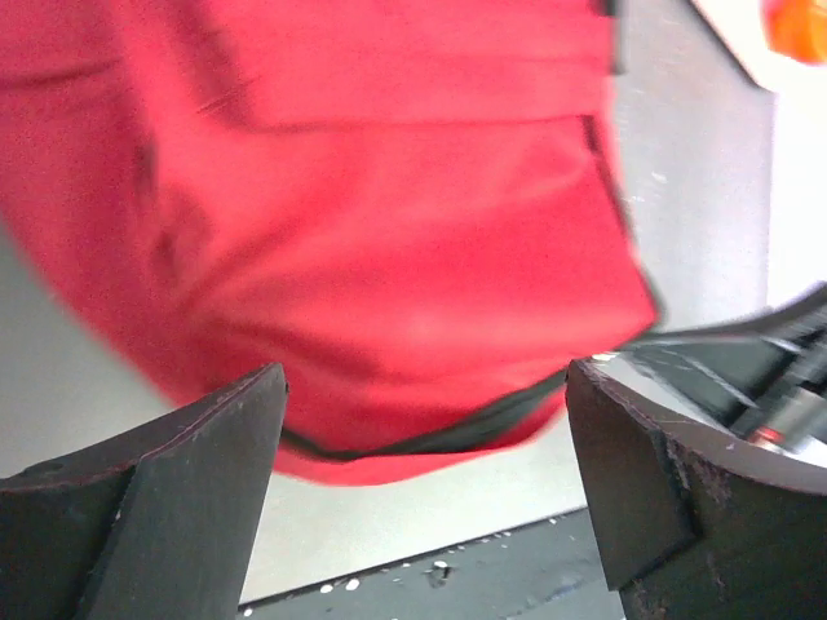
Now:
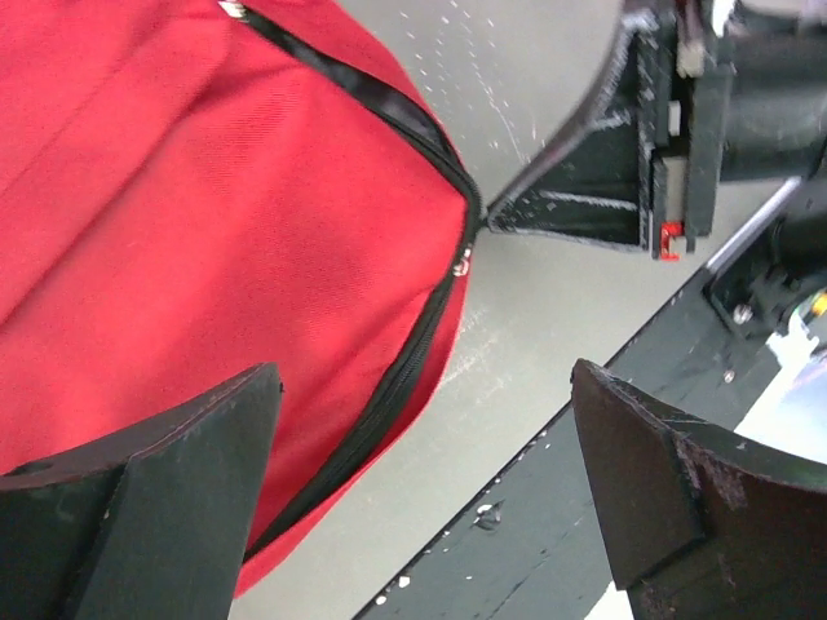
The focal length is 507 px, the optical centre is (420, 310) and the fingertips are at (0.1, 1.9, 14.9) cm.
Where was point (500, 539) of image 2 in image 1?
[438, 598]
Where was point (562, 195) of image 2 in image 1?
[700, 366]
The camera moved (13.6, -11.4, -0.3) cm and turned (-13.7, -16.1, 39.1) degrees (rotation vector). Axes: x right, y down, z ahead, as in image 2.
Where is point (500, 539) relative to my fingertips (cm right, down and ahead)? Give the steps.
Same point in image 1: (438, 598)
Lens distortion: small
Without the rotation = (438, 598) rotated by (13.7, 16.1, -39.1) degrees = (711, 361)
Parallax in x = 711 - 500 = 211 px
Pixels from centre = 711 - 420 = 291 px
Depth = (focal length · move right - pixels from centre · move ahead) / parallax = (507 · 13.6 - 291 · (-0.3)) / 211 = (6895.2 - (-87.3)) / 211 = 6982.5 / 211 = 33.1 cm
Right of the camera ≈ 5.3 cm
Down from the camera ≈ 15.1 cm
From the fingertips = (right, down, depth) - fingertips = (5.3, 15.1, 33.1) - (0.1, 1.9, 14.9) = (5.2, 13.2, 18.2) cm
If I closed now, would that point be between the fingertips? no
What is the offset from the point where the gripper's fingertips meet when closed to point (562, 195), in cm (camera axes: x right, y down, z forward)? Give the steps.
Same point in image 1: (700, 366)
Lens distortion: small
Without the rotation = (700, 366) rotated by (13.7, 16.1, -39.1) degrees = (855, -52)
Parallax in x = 855 - 562 = 293 px
Pixels from centre = 855 - 420 = 435 px
Depth = (focal length · move right - pixels from centre · move ahead) / parallax = (507 · 13.6 - 435 · (-0.3)) / 293 = (6895.2 - (-130.5)) / 293 = 7025.7 / 293 = 24.0 cm
Right of the camera = (x - centre x) · depth / focal length = (562 - 420) · 24.0 / 507 = 6.7 cm
Down from the camera = (y - centre y) · depth / focal length = (195 - 310) · 24.0 / 507 = -5.4 cm
From the fingertips = (right, down, depth) - fingertips = (6.7, -5.4, 24.0) - (0.1, 1.9, 14.9) = (6.6, -7.3, 9.1) cm
If I closed now, would that point be between the fingertips? no
